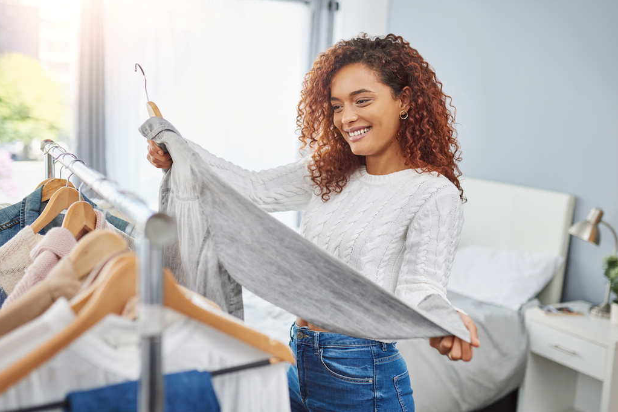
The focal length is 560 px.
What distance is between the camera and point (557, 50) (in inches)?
110

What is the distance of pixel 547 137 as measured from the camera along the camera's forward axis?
2845 millimetres

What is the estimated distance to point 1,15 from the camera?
3.42 meters

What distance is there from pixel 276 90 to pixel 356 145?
9.47ft

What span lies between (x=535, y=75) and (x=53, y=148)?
96.9 inches

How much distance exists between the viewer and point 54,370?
0.60 metres

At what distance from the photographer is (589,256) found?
2.67 m

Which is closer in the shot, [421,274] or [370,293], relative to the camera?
[370,293]

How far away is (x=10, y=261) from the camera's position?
979mm

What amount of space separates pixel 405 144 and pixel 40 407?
0.89 m

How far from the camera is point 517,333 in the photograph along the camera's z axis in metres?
2.49

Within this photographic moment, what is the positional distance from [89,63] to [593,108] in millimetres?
2729

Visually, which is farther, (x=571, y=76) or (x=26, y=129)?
(x=26, y=129)

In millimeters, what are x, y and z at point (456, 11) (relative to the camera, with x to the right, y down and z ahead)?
(899, -1187, 3414)

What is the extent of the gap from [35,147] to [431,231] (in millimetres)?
3237

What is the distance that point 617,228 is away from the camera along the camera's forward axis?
2.55m

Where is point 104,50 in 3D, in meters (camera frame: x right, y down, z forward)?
(-1.24, -0.94, 3.38)

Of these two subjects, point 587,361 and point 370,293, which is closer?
point 370,293

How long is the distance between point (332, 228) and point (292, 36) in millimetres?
3065

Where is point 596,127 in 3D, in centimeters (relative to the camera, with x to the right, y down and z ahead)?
(134, -37, 262)

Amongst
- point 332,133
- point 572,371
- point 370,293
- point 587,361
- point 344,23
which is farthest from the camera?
point 344,23

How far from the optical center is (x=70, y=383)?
617 millimetres

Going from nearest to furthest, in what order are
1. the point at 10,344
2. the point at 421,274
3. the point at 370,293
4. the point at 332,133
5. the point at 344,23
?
1. the point at 10,344
2. the point at 370,293
3. the point at 421,274
4. the point at 332,133
5. the point at 344,23
